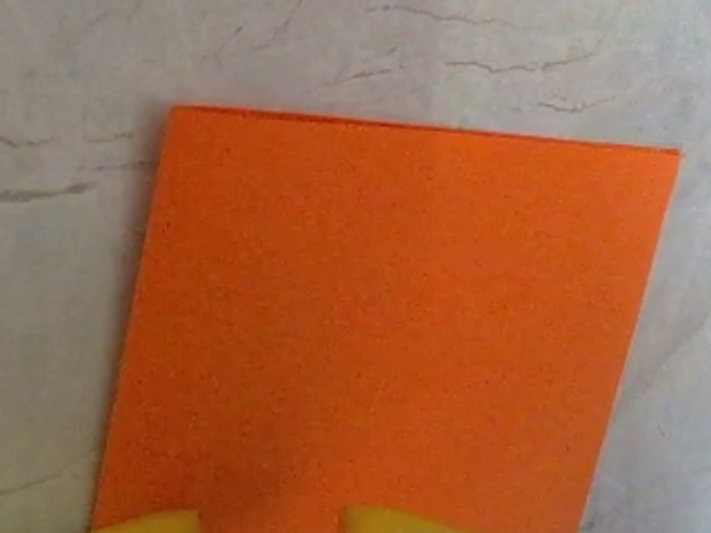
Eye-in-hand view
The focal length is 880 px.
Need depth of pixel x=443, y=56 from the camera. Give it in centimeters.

Roughly 9.8 cm.

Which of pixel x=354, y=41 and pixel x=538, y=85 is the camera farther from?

Pixel x=538, y=85 is more distant.

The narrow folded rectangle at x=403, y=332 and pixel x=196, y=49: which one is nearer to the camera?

Pixel x=196, y=49 sits closer.

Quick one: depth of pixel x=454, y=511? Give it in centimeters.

Estimated at 12.9 cm.

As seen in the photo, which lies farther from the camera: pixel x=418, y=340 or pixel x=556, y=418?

Pixel x=556, y=418 is the farther one.

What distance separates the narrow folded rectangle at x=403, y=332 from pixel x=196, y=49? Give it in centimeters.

approx 4.6 cm

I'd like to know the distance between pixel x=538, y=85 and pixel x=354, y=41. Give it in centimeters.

I get 3.4 cm.

